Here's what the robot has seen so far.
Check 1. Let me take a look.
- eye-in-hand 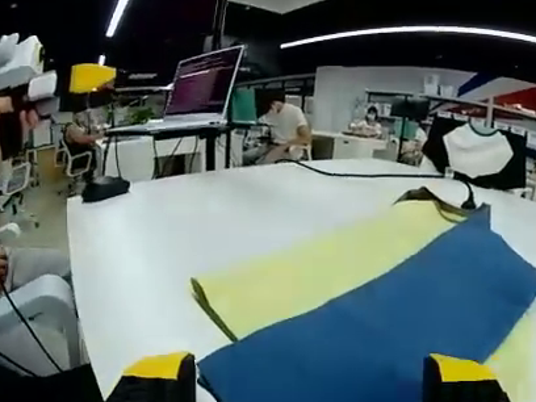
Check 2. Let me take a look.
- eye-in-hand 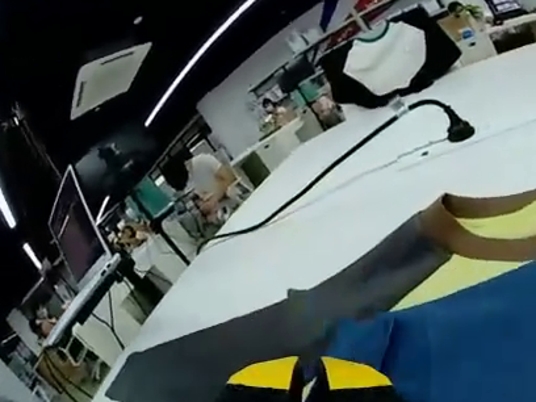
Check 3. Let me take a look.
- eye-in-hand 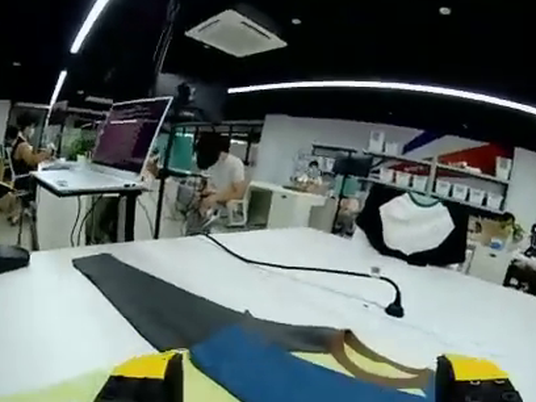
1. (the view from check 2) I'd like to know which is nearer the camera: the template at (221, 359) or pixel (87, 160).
the template at (221, 359)
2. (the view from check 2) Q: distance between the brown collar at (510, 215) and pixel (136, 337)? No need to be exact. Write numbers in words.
fifty-four centimetres
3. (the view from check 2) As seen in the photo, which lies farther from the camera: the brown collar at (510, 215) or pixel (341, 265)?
pixel (341, 265)
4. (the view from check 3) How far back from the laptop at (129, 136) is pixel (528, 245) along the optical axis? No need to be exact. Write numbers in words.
one hundred forty-one centimetres
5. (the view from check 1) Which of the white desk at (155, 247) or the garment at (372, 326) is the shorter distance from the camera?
the garment
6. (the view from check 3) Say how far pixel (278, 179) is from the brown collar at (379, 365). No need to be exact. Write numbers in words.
six hundred thirty centimetres
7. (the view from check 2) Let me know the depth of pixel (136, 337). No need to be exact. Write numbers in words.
forty-one centimetres
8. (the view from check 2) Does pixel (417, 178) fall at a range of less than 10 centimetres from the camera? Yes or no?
no
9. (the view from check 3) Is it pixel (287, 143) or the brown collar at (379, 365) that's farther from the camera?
pixel (287, 143)
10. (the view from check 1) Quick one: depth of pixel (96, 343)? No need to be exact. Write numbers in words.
thirteen centimetres
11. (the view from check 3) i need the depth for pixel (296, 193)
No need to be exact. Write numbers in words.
three hundred sixty-three centimetres
